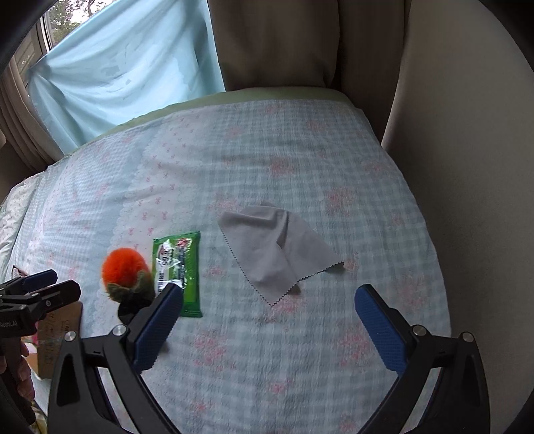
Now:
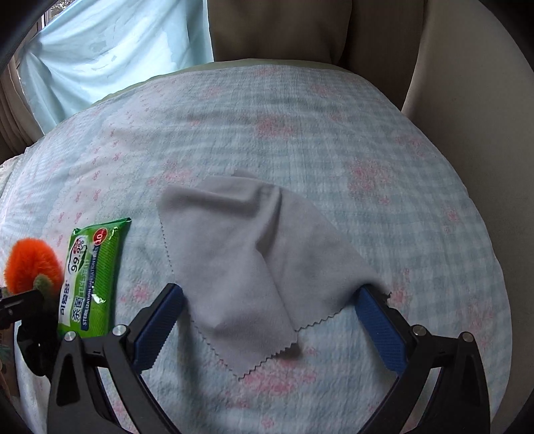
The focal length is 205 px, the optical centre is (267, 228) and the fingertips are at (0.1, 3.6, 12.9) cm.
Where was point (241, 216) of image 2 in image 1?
[268, 228]
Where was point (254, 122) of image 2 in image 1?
[269, 163]
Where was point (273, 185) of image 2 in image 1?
[284, 210]
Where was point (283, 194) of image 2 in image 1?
[289, 215]
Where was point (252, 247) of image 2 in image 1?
[275, 243]
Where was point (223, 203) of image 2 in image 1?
[257, 221]
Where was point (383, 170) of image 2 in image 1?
[349, 193]
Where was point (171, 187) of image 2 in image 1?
[226, 213]
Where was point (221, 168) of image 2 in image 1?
[252, 199]
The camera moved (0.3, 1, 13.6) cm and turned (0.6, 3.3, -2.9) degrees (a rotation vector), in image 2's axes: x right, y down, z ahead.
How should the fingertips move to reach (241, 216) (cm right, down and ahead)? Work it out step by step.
In image 1: (268, 228)
Lens distortion: small
Corrected for the turn = (268, 228) rotated by (-0.6, -3.3, 2.9) degrees = (256, 230)
Shift in x = 256 − 241 = 15 px
Pixels from centre = 256 − 267 = -11 px
Depth = (focal length × move right − pixels from centre × move ahead) / shift = (205 × 0.3 − (-11) × 13.6) / 15 = (61.5 − (-149.6)) / 15 = 211.1 / 15 = 14.1 cm
Right of the camera = (x − centre x) × depth / focal length = (241 − 267) × 14.1 / 205 = -1.8 cm
Down from the camera = (y − centre y) × depth / focal length = (216 − 228) × 14.1 / 205 = -0.8 cm
Offset = (right, down, depth) − fingertips = (-1.8, -0.8, 14.1) − (0.1, 3.6, 12.9) = (-1.9, -4.4, 1.2) cm
Between the fingers? no
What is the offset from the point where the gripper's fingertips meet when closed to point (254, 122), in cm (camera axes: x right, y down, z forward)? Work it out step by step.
In image 1: (269, 163)
Lens distortion: too large to triangulate
Depth by eye ≈ 20.4 cm
Right of the camera ≈ -1.4 cm
Down from the camera ≈ -11.7 cm
Offset = (right, down, depth) − fingertips = (-1.4, -11.7, 20.4) − (0.1, 3.6, 12.9) = (-1.5, -15.3, 7.5) cm
Between the fingers? no
